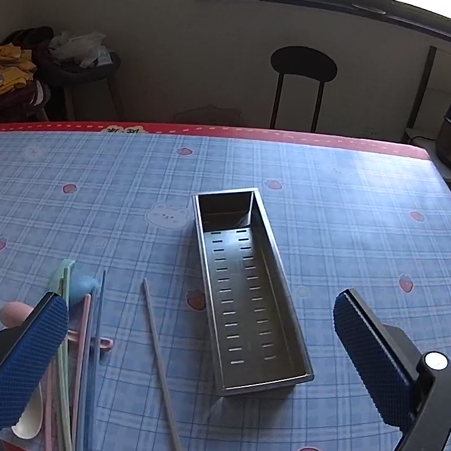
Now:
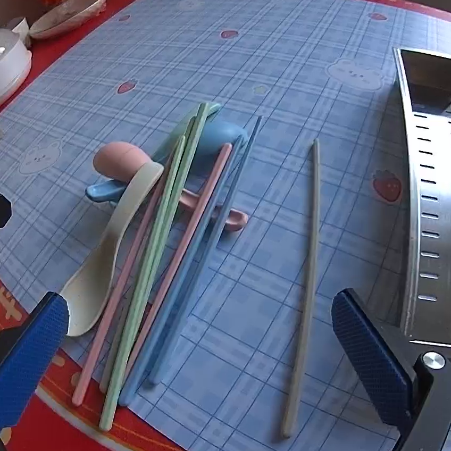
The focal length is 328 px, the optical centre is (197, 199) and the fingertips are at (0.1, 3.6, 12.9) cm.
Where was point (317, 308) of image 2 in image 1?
[170, 384]
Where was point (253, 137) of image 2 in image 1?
[103, 284]
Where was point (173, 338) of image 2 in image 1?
[93, 422]
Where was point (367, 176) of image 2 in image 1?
[182, 297]
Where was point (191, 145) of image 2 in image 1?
[65, 300]
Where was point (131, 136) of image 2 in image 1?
[16, 291]
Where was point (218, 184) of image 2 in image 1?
[89, 323]
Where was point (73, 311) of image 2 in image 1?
[23, 423]
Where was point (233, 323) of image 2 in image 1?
[124, 404]
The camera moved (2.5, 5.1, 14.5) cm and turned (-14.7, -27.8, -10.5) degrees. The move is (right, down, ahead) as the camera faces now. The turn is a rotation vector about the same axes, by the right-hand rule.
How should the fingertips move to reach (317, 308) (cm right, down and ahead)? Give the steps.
Same point in image 1: (170, 384)
Lens distortion: too large to triangulate
Depth: about 19.3 cm
Right of the camera: about 7.7 cm
Down from the camera: about 7.0 cm
From the fingertips = (right, down, depth) - fingertips = (7.7, 7.0, 19.3) - (0.1, 3.6, 12.9) = (7.6, 3.4, 6.4) cm
Between the fingers? no
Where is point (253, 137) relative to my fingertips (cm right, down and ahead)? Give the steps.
Same point in image 1: (103, 284)
Lens distortion: too large to triangulate
Depth: about 26.6 cm
Right of the camera: about 4.7 cm
Down from the camera: about -5.1 cm
From the fingertips = (right, down, depth) - fingertips = (4.7, -5.1, 26.6) - (0.1, 3.6, 12.9) = (4.6, -8.7, 13.7) cm
Between the fingers? no
